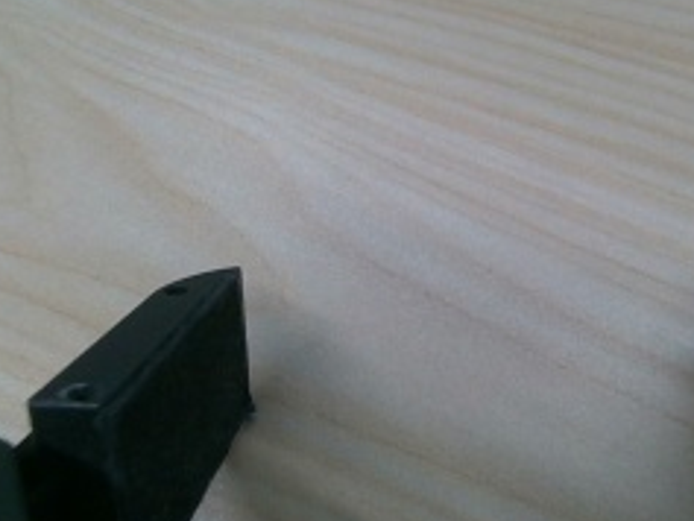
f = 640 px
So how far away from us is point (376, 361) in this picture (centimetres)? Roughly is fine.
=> Point (376, 361) has a depth from the camera of 11 centimetres.
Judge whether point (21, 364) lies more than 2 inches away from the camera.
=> Yes
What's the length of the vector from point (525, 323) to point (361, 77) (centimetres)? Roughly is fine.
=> The straight-line distance between point (525, 323) and point (361, 77) is 6 centimetres.
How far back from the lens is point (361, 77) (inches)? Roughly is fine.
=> Point (361, 77) has a depth from the camera of 5 inches.
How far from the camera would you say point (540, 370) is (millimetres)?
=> The camera sees point (540, 370) at a depth of 101 millimetres.
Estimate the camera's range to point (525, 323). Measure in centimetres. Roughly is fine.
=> Point (525, 323) sits 11 centimetres from the camera.
